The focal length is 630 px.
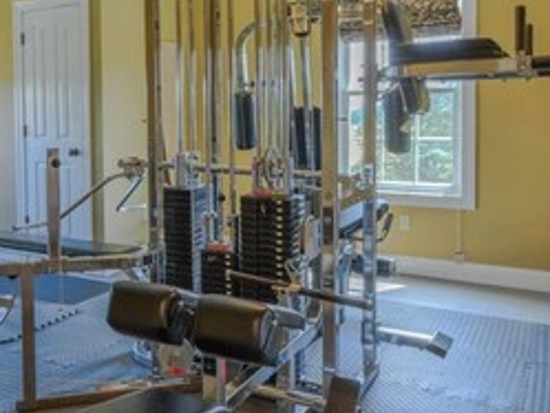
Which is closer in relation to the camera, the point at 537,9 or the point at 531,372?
the point at 531,372

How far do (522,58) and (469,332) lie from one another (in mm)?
1658

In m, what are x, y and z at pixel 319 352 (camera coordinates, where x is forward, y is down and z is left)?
(3.48, 0.74, -0.19)

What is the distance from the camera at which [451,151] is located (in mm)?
4860

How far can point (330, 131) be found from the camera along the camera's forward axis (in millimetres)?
2485

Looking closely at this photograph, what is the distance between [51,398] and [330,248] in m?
1.33

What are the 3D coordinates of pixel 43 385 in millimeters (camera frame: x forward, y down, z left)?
(2900, 829, 1092)

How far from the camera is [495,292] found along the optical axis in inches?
184

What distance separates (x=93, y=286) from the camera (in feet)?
15.0

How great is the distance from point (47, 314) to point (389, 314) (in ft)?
6.90

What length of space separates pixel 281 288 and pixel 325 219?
0.33 meters

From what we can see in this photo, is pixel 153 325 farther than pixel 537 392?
No

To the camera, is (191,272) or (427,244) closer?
(191,272)

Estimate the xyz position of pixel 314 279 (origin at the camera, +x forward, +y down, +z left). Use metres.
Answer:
(2.63, 0.28, -0.14)

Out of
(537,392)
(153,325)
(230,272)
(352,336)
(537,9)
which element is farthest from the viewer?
(537,9)

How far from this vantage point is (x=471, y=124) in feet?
15.5

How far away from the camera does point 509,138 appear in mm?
4653

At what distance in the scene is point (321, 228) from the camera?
2.56m

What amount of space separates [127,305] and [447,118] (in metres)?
3.47

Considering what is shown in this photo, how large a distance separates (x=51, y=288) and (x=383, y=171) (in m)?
2.68

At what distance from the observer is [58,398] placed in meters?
2.67

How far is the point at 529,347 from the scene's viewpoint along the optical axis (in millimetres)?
3684

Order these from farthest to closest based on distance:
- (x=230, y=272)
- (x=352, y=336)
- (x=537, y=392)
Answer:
(x=352, y=336) → (x=537, y=392) → (x=230, y=272)
